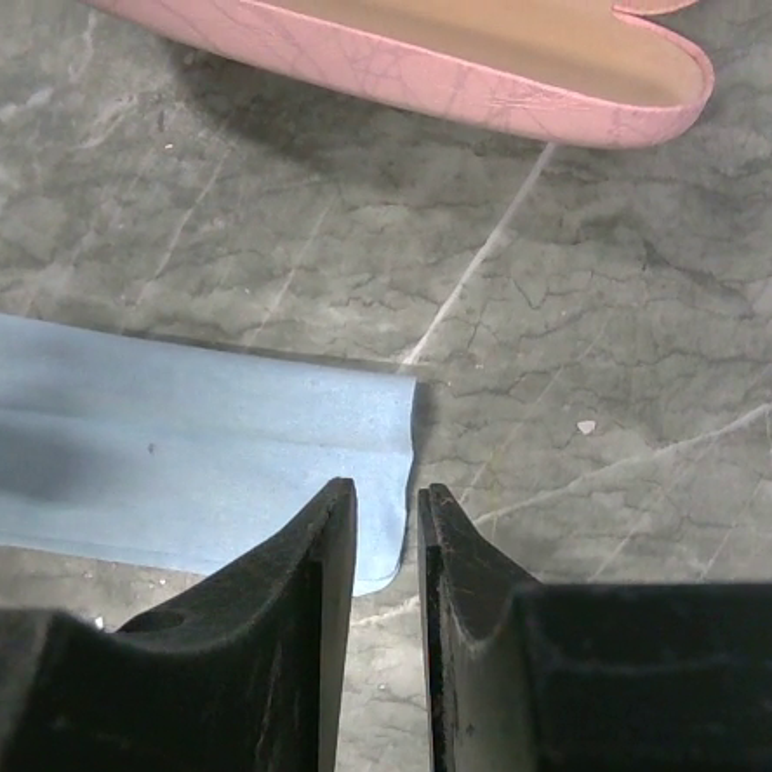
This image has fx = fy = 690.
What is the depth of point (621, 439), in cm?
18.0
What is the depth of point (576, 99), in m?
0.13
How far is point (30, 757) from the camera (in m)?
0.03
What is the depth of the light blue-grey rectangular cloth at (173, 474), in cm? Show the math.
Physical size ≈ 6.5 cm
Opposite edges: (160, 566), (192, 347)
Apparent size = sqrt((192 - 160)^2 + (566 - 347)^2) = 221 px
Depth = focal length * physical size / apparent size = 690 * 6.5 / 221 = 20.3 cm
